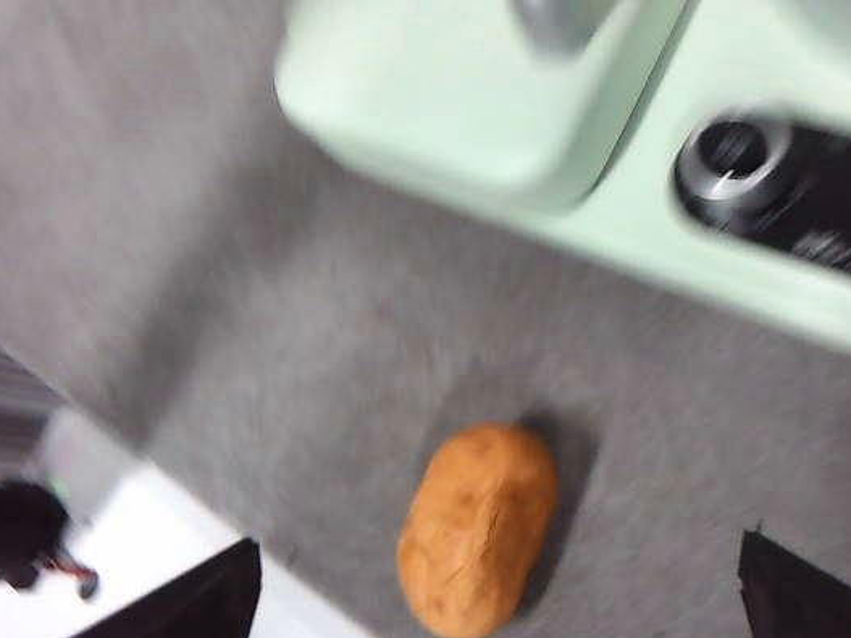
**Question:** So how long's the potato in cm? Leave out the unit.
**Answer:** 9.3

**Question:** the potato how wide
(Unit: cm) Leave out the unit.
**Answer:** 5.8

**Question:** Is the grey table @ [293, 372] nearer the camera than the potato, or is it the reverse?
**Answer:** potato

